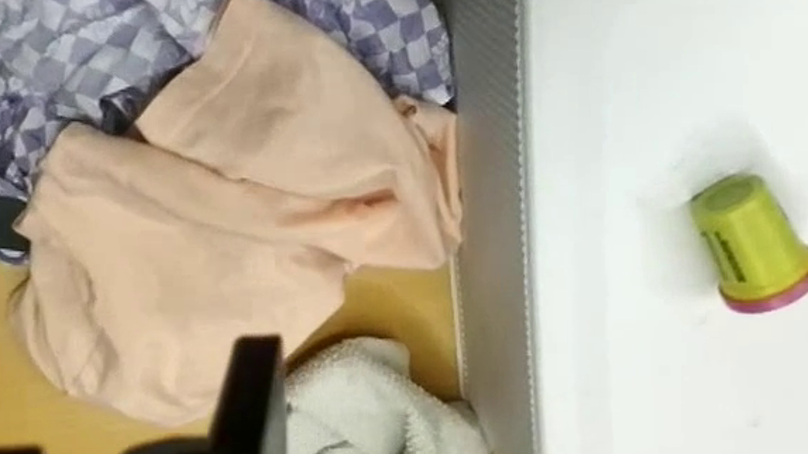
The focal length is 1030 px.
Input: Quick check: width of the yellow container? Report lengths in cm. A rough figure will do.
Output: 4
Input: Give me a length estimate for the yellow container. Report lengths in cm. A rough figure will do.
Output: 7
Input: What's farther from the viewpoint: the grey-white cloth or the pink shirt?
Output: grey-white cloth
